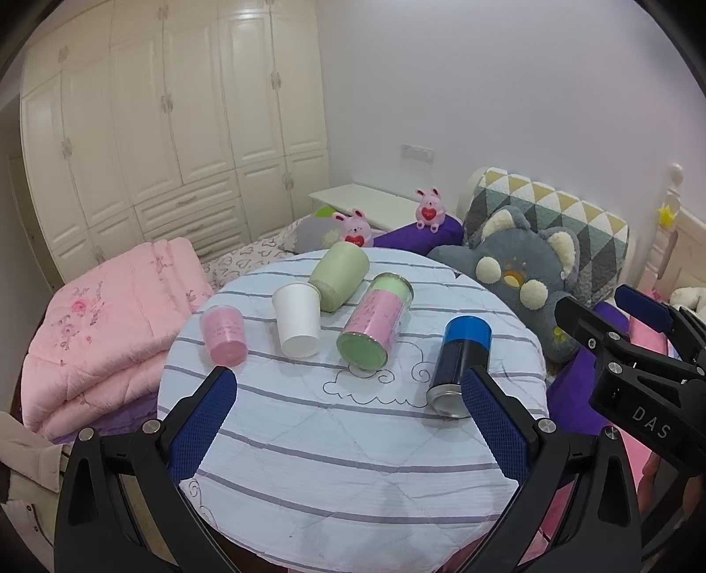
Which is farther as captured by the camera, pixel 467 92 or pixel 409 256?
pixel 467 92

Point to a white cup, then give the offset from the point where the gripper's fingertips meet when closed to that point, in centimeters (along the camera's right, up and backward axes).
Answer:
(298, 324), offset (-6.2, -0.8, -20.9)

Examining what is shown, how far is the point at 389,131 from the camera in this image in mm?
1443

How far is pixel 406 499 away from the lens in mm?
195

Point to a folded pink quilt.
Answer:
(102, 326)

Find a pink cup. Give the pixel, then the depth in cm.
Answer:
(223, 335), 32.9 cm

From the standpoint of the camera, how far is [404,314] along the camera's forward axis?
35.9 cm

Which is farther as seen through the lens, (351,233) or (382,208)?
(382,208)

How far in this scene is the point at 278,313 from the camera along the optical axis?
14.24 inches

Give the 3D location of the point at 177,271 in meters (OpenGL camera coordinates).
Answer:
(-0.743, 0.083, -1.023)

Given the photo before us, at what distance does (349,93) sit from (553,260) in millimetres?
1678

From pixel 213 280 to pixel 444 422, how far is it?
135.2cm

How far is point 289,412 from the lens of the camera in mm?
288

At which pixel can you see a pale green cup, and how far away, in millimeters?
(340,276), 416 millimeters

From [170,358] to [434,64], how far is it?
1.56 meters

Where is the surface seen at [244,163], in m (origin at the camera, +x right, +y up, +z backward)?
(-0.746, 0.919, -1.719)

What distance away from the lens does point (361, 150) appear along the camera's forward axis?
1737mm

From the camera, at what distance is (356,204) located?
1.54m

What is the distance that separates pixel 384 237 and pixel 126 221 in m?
1.72

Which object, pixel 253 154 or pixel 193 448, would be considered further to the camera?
pixel 253 154

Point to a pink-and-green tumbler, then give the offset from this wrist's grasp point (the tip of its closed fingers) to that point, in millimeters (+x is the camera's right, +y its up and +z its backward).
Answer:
(375,326), offset (33, -7, -182)

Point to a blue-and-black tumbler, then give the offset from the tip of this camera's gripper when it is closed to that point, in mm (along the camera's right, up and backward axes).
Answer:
(459, 359), offset (118, -38, -131)

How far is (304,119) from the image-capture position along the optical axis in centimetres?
179.2
